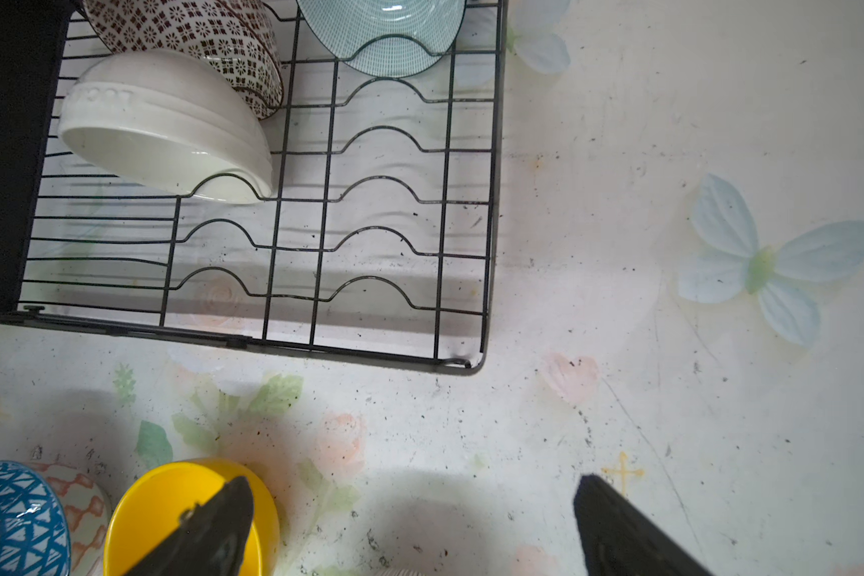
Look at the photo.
Query: The yellow bowl near 178,486: which way does the pale teal bowl near 352,14 have to move to get there, right or left?
Result: Left
Query: quick one: in the image, would the pale teal bowl near 352,14 go down or up to get to the yellow bowl near 178,486?
Result: Down
